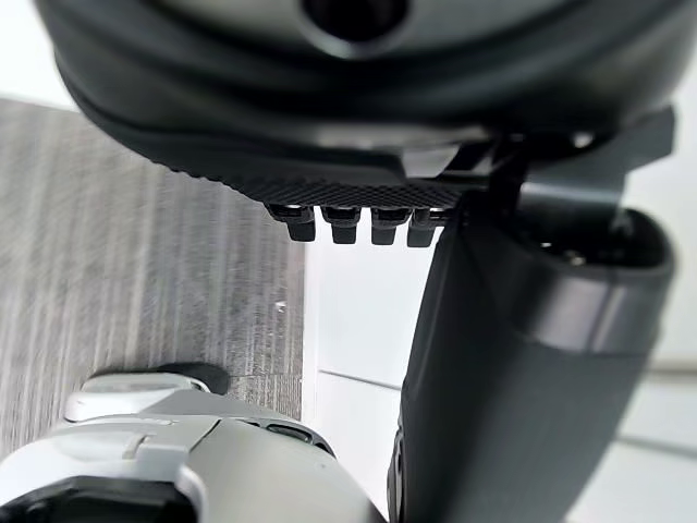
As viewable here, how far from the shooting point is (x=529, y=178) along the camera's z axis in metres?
0.047

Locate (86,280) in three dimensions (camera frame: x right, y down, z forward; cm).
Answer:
(-43.2, 0.5, 50.8)

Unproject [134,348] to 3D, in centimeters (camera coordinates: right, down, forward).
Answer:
(-36.3, 11.2, 51.8)

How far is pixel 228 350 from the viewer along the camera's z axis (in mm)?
567

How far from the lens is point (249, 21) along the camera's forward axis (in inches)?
1.56

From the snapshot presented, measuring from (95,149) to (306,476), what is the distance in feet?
2.221

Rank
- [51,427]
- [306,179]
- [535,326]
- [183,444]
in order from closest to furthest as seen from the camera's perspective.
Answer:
1. [535,326]
2. [306,179]
3. [183,444]
4. [51,427]

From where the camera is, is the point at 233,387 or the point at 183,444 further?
the point at 233,387

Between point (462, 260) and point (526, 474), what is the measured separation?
0.034 meters

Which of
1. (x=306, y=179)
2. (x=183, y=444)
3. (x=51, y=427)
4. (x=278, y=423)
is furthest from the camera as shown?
(x=51, y=427)

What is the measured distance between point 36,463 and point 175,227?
1.846 ft

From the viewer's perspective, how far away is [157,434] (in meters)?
0.088

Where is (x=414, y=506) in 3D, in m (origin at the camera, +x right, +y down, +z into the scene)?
(0.010, 0.046, 0.066)

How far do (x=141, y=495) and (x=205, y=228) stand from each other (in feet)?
1.911

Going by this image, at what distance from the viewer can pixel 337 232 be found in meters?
0.122

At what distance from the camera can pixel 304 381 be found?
59.2 cm

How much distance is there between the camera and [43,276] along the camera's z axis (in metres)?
0.488

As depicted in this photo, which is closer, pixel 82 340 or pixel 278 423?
pixel 278 423

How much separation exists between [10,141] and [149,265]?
10.96 inches

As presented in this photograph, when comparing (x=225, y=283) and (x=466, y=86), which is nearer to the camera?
(x=466, y=86)

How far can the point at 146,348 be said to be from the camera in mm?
524

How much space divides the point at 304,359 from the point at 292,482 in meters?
0.539

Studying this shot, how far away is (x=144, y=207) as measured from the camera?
55.3 cm
